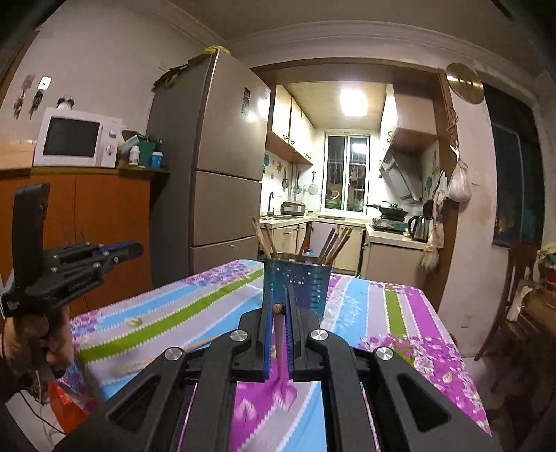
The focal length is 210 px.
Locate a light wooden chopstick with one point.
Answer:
[142, 363]

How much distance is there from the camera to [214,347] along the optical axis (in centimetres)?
7.4

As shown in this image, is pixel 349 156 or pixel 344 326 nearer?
pixel 344 326

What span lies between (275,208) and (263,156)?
176.9 cm

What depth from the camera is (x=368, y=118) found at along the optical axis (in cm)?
255.6

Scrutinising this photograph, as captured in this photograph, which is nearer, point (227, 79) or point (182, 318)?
point (182, 318)

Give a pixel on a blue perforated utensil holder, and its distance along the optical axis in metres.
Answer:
(308, 278), 0.436 metres

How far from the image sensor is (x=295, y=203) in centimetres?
321.5

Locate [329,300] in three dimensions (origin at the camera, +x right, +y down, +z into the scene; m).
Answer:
(0.146, 0.177, 0.567)

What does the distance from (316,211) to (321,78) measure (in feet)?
7.642

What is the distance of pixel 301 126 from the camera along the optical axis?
2.616 meters

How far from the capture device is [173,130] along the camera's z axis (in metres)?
0.952

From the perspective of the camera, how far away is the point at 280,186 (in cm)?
322.6

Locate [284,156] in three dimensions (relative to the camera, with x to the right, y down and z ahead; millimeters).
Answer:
(109, -1159, 2956)

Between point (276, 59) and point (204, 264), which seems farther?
point (276, 59)

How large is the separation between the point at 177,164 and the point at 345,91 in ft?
6.829

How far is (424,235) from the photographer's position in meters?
1.420

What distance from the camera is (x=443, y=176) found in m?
1.086

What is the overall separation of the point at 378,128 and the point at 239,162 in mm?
2786

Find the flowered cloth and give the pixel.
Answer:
(174,313)

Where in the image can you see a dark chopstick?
(279, 309)

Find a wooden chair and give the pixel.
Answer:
[514,296]
